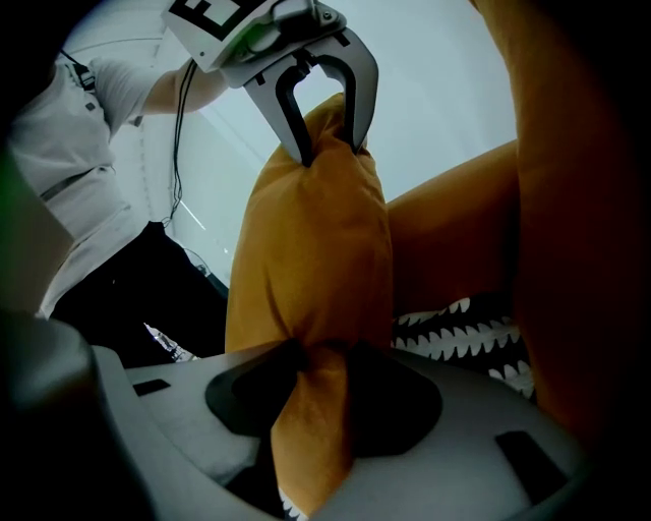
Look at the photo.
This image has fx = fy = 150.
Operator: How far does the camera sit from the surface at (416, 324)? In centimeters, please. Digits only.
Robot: 20.1
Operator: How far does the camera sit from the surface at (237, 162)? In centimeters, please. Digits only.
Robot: 111.7
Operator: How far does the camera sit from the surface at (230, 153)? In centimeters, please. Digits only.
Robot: 107.8
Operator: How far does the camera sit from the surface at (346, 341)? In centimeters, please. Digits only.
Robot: 9.4
